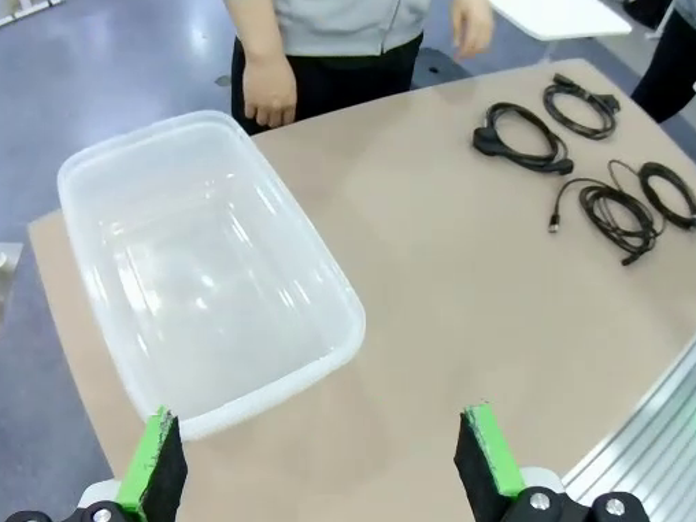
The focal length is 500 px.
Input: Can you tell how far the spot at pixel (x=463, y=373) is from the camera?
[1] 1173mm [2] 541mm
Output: 2
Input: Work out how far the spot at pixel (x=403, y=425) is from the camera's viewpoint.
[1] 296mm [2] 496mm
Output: 2
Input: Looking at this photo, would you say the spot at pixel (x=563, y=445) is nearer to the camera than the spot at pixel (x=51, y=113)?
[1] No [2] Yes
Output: 2
